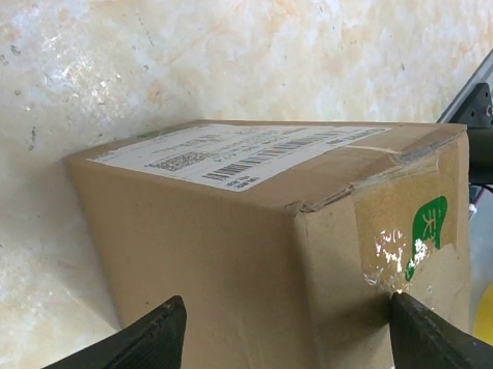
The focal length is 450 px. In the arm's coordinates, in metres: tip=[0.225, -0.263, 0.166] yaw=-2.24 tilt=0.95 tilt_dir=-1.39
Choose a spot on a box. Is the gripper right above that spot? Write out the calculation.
Box: pixel (271, 220)
Where the gripper would land: (289, 304)
Gap right in the picture ~ -0.018 m
Gap up in the picture ~ 0.031 m
Picture right, in the arm's axes = (cos(yaw), sin(yaw)) = (cos(-2.24), sin(-2.24)) = (-0.620, -0.784)
Picture up, in the arm's axes = (-sin(yaw), cos(yaw)) = (0.784, -0.620)
Move = gap right * picture right + gap up * picture up = -0.018 * (-0.620, -0.784) + 0.031 * (0.784, -0.620) = (0.035, -0.005) m
Target = tip + move = (0.225, -0.263) + (0.035, -0.005) = (0.260, -0.268) m
Length of the move = sqrt(0.035**2 + (-0.005)**2) = 0.035 m
Lined up (within 0.02 m)? 0.035 >= 0.02, so no
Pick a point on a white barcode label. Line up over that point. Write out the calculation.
White barcode label: pixel (219, 155)
Where the gripper would land: (289, 304)
Gap right in the picture ~ 0.010 m, ignoring height (the point only appears left of the landing spot because of the viewpoint)
Gap up in the picture ~ 0.047 m
Picture right, in the arm's axes = (cos(yaw), sin(yaw)) = (cos(-2.24), sin(-2.24)) = (-0.620, -0.784)
Picture up, in the arm's axes = (-sin(yaw), cos(yaw)) = (0.784, -0.620)
Move = gap right * picture right + gap up * picture up = 0.010 * (-0.620, -0.784) + 0.047 * (0.784, -0.620) = (0.031, -0.037) m
Target = tip + move = (0.225, -0.263) + (0.031, -0.037) = (0.256, -0.300) m
Length of the move = sqrt(0.031**2 + (-0.037)**2) = 0.048 m
Lined up before the move (within 0.02 m)? 0.048 >= 0.02, so no
